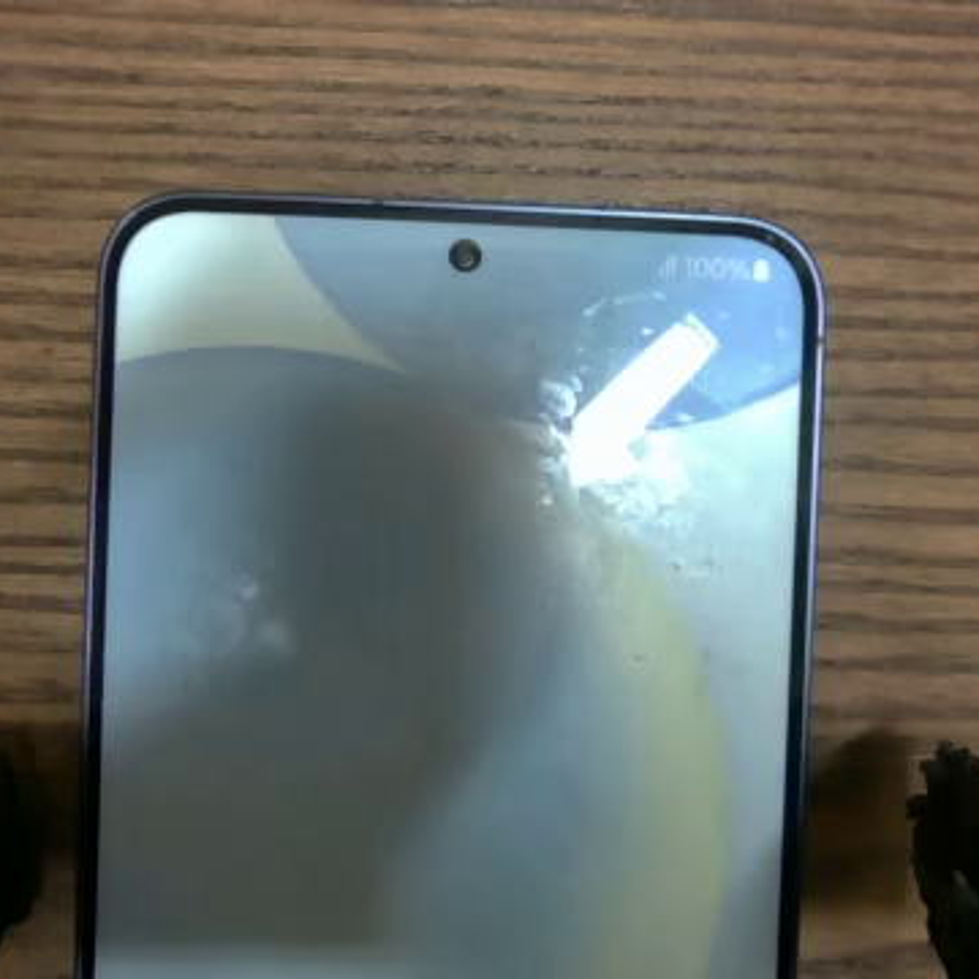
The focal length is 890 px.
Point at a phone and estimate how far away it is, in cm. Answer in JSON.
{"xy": [458, 406], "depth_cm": 9.3}
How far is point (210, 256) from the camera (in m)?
0.09
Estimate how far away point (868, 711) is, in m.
0.10
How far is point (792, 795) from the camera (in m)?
0.10
